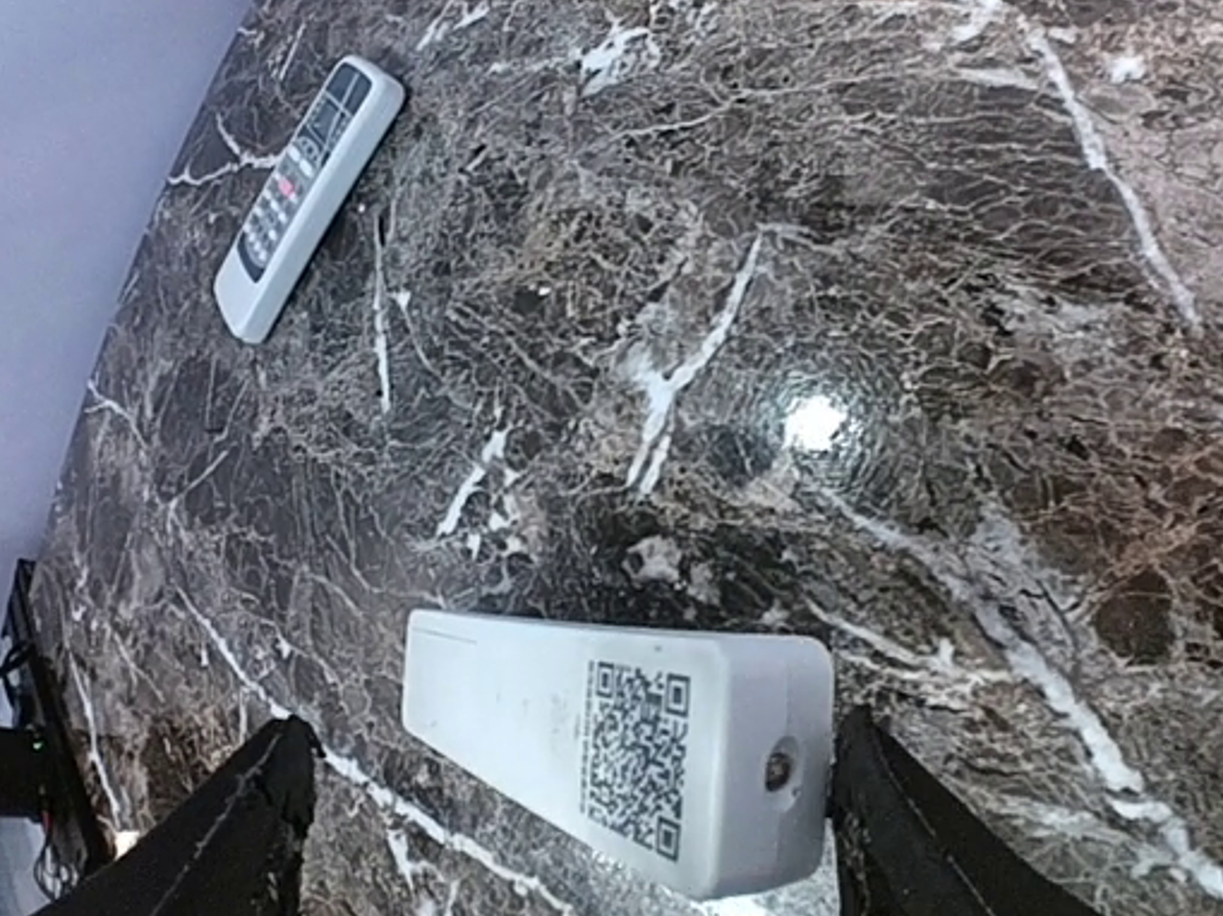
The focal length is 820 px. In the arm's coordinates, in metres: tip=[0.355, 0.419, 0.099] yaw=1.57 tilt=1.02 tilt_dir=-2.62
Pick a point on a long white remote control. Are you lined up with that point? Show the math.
Long white remote control: pixel (360, 99)
Going straight down, the gripper lands at: (629, 761)
Offset right in the picture ≈ -0.166 m
Offset up in the picture ≈ 0.233 m
Picture right, in the arm's axes = (cos(yaw), sin(yaw)) = (cos(1.57), sin(1.57)) = (0.001, 1.000)
Picture up, in the arm's axes = (-sin(yaw), cos(yaw)) = (-1.000, 0.001)
Move = offset right × picture right + offset up × picture up = -0.166 × (0.001, 1.000) + 0.233 × (-1.000, 0.001) = (-0.233, -0.166) m
Target = tip + move = (0.355, 0.419) + (-0.233, -0.166) = (0.122, 0.253) m
Distance to move = √((-0.233)² + (-0.166)²) = 0.286 m
Lined up (within 0.02 m)? 0.286 ≥ 0.02, so no
